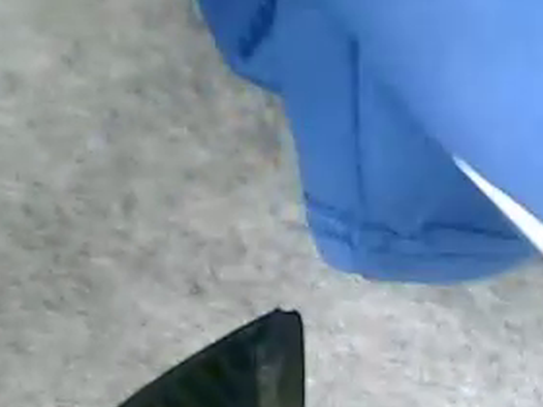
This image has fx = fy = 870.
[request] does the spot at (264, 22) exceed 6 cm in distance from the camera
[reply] Yes.
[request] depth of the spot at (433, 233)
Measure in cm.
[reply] 15.6 cm.
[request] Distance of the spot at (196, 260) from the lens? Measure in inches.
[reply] 6.7 in.
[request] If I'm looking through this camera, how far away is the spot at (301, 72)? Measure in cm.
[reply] 13.8 cm.
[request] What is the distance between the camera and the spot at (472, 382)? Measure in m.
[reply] 0.177 m.
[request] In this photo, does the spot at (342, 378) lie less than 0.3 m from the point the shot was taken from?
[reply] Yes.
